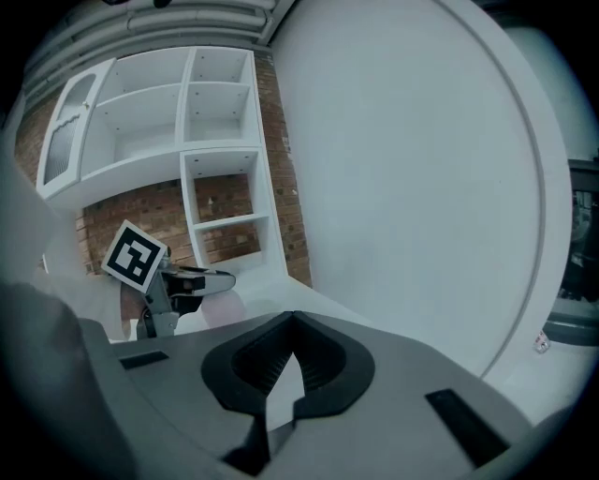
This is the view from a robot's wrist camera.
### the depth at the surface at column 344, row 203? Use m. Digits only.
0.594

### What's the camera's distance to the surface at column 423, row 232? Use m. Digits only.
0.349

### Distance of the surface at column 240, row 130 from the lens? Use m. Digits only.
0.606

### How far does the surface at column 379, row 157 lie from the point of view of this shot? Use m. Digits only.
0.407

### Along the viewing direction, how far away is the surface at column 176, row 202? Use m. Digits only.
0.549

